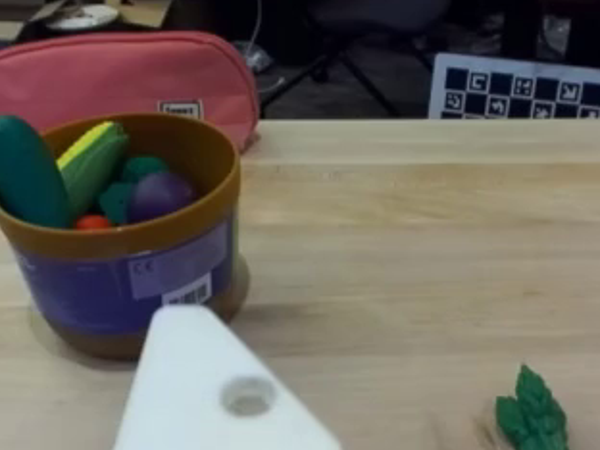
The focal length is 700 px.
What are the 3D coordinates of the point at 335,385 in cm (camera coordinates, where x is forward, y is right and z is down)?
(39.1, 2.0, 9.0)

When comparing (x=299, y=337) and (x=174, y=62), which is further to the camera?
(x=174, y=62)

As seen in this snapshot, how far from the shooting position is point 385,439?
0.360 meters

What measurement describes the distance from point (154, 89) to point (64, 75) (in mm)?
74

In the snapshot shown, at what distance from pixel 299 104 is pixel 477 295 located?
98.18 inches

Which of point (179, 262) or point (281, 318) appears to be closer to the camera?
point (179, 262)

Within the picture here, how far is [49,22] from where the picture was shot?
3051 mm

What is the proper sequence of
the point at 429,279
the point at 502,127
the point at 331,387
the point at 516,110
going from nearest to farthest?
the point at 331,387, the point at 429,279, the point at 502,127, the point at 516,110

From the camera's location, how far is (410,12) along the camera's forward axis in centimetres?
242.0

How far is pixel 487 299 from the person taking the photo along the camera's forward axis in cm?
44.8

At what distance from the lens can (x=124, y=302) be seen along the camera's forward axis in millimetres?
394

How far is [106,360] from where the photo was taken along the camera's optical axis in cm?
42.4

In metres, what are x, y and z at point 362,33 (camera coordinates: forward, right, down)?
(2.354, 0.213, -0.647)

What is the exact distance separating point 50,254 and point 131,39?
10.72 inches

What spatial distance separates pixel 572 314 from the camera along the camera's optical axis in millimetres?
432

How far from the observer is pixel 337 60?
10.596 ft

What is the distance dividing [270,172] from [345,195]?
7.5cm

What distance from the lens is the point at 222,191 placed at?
0.396 m

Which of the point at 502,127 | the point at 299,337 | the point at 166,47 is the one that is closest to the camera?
the point at 299,337

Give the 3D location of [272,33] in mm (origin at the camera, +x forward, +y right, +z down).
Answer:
(3251, -127, -888)

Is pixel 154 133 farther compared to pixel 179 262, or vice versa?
pixel 154 133

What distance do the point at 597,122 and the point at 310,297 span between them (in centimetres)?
37.0

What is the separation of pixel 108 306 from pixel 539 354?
0.816 feet
